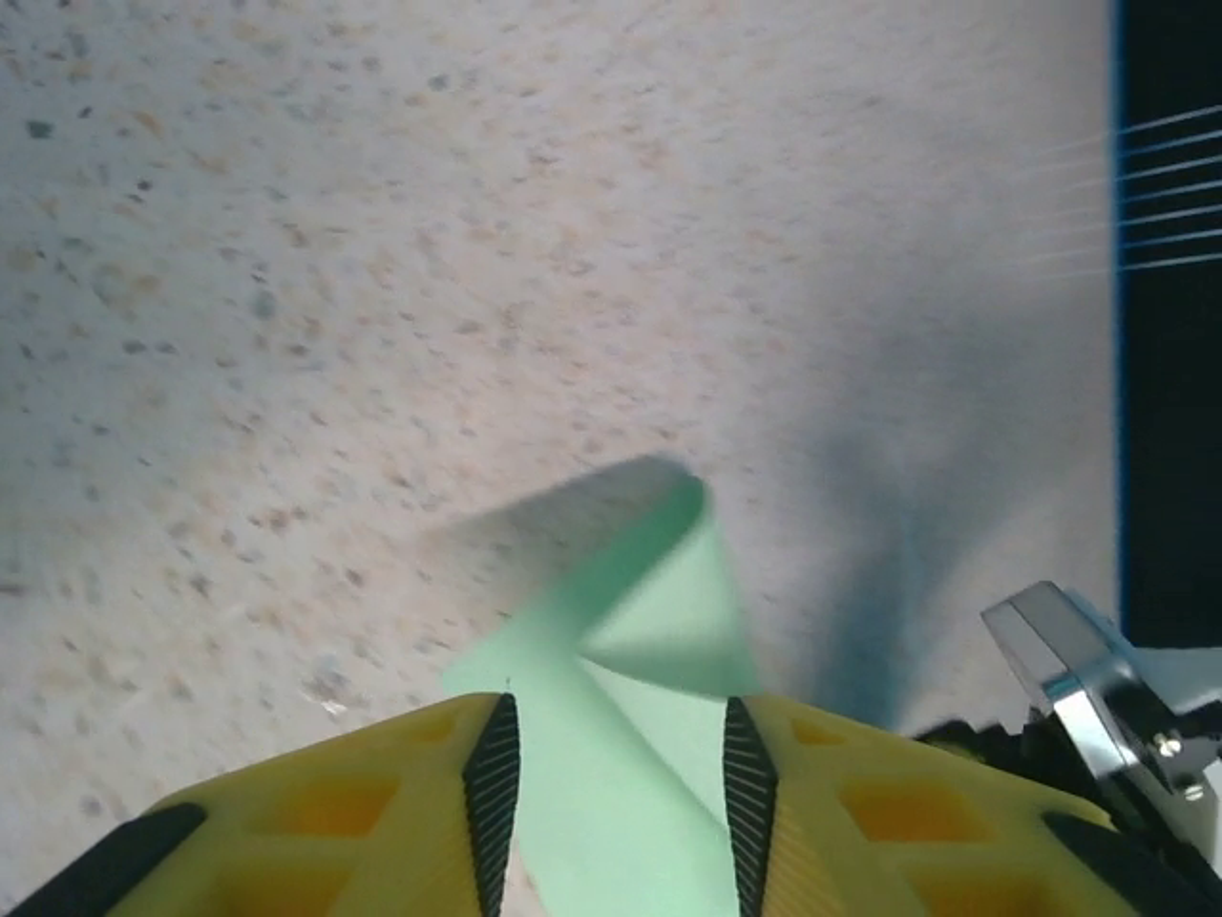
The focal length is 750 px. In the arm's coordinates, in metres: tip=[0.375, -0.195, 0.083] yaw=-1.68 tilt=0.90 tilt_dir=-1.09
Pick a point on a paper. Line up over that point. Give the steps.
Paper: pixel (621, 667)
Where the gripper would land: (347, 625)
Error right in the image ≈ 0.076 m
Error up in the image ≈ -0.024 m
Image right, in the arm's axes = (cos(yaw), sin(yaw)) = (cos(-1.68), sin(-1.68)) = (-0.109, -0.994)
Image up, in the arm's axes = (-sin(yaw), cos(yaw)) = (0.994, -0.109)
Move = error right × image right + error up × image up = 0.076 × (-0.109, -0.994) + (-0.024) × (0.994, -0.109) = (-0.032, -0.073) m
Target = tip + move = (0.375, -0.195) + (-0.032, -0.073) = (0.343, -0.268) m
Length of the move = √((-0.032)² + (-0.073)²) = 0.080 m
Lined up before the move (within 0.02 m)? 0.080 ≥ 0.02, so no
